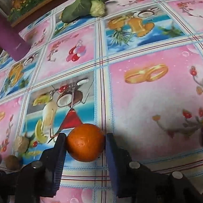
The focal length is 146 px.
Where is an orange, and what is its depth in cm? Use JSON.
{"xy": [85, 145], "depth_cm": 10.6}
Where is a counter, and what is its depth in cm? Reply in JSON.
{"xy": [157, 96], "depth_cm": 13.8}
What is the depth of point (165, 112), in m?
0.126
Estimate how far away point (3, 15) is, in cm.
111.2
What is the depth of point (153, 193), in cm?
5.1
